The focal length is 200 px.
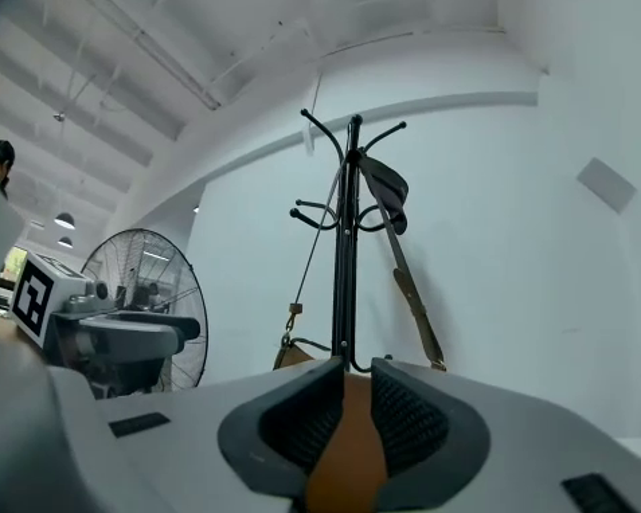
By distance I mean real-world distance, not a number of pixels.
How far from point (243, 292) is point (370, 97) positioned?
1226 millimetres

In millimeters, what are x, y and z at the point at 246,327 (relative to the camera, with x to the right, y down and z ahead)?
(-355, 329, 929)

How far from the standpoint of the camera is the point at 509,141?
1.844 ft

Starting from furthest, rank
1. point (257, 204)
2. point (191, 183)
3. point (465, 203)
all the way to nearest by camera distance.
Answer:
point (191, 183) > point (257, 204) > point (465, 203)

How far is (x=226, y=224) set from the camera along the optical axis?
122.8cm

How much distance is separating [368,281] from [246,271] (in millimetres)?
630

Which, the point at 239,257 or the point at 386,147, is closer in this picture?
the point at 386,147

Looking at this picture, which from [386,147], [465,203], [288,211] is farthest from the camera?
[288,211]

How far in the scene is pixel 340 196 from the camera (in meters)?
0.497

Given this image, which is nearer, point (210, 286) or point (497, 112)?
point (497, 112)

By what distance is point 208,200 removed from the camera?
57.33 inches

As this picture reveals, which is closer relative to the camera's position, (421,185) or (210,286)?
(421,185)

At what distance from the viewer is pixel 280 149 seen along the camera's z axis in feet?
3.941

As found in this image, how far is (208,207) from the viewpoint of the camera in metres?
1.421

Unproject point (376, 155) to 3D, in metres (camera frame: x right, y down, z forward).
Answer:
(0.248, -0.471, 0.850)

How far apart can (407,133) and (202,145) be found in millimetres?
2016

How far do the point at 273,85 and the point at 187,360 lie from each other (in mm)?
2122

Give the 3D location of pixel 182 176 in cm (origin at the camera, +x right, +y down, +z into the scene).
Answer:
(-143.2, -79.9, 186.2)

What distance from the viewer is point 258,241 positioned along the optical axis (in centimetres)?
103.9

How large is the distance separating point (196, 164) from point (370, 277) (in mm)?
1953

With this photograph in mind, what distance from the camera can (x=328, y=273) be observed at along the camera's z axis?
0.797 metres

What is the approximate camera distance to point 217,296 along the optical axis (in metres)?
1.095

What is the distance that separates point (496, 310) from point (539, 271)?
205 mm
